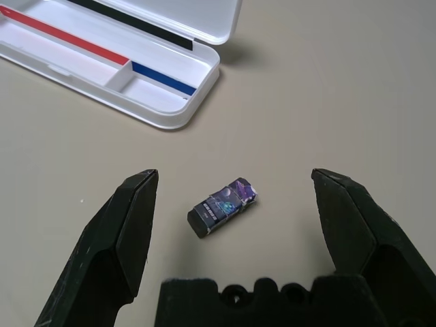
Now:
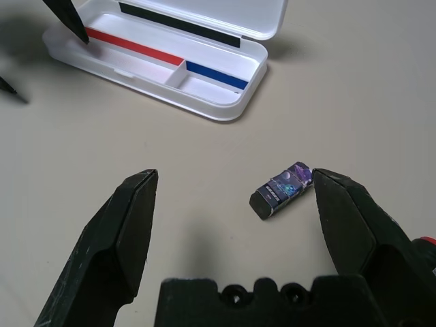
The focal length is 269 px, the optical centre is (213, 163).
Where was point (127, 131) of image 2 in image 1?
[59, 137]
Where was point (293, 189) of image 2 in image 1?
[232, 207]
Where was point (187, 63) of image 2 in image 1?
[132, 63]
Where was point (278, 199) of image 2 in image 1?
[215, 218]
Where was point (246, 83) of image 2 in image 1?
[194, 90]
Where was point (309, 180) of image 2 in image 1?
[250, 196]
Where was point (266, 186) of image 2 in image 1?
[204, 203]
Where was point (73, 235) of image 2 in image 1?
out of view
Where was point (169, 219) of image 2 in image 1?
hidden
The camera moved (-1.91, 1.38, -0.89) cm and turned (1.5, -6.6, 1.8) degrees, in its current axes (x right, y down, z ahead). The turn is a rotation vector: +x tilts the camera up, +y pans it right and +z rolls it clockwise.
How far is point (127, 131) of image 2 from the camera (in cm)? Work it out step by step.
In image 1: (59, 137)
Lens distortion: small
Corrected for the turn = (59, 137) rotated by (-1.5, 6.6, -1.8) degrees = (97, 149)
Shift in x = 97 - 127 = -30 px
Pixels from centre = 97 - 213 = -116 px
Depth = (focal length * move right - pixels from centre * move ahead) / shift = (269 * (-1.91) - (-116) * (-0.89)) / (-30) = (-513.79 - 103.24) / (-30) = -617.03 / (-30) = 20.6 cm
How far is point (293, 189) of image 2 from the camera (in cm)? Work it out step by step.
In image 1: (232, 207)
Lens distortion: small
Corrected for the turn = (232, 207) rotated by (-1.5, 6.6, -1.8) degrees = (265, 214)
Shift in x = 265 - 293 = -28 px
Pixels from centre = 265 - 213 = 52 px
Depth = (focal length * move right - pixels from centre * move ahead) / shift = (269 * (-1.91) - 52 * (-0.89)) / (-28) = (-513.79 - (-46.28)) / (-28) = -467.51 / (-28) = 16.7 cm
